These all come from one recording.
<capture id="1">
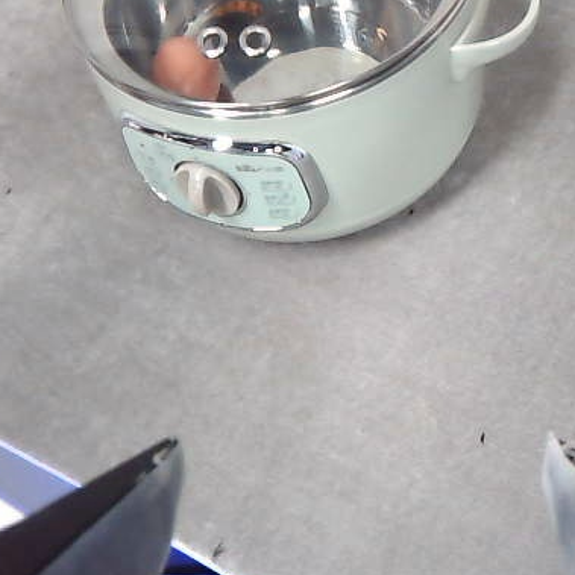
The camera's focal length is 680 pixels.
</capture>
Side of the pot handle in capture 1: right.
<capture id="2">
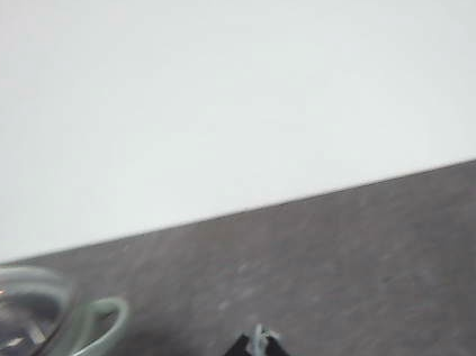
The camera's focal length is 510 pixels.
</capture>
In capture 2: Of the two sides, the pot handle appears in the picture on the left.
